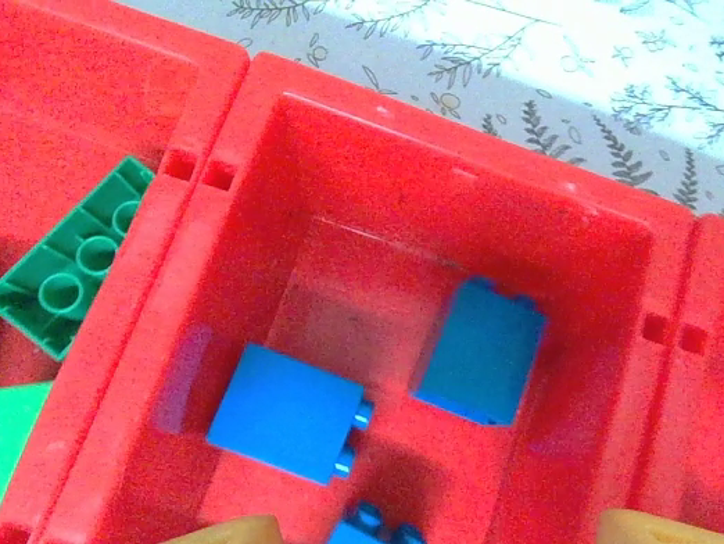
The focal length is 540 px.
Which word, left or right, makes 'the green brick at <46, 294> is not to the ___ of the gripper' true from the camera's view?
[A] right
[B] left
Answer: [A] right
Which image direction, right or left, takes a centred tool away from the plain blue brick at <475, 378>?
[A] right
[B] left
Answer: [B] left
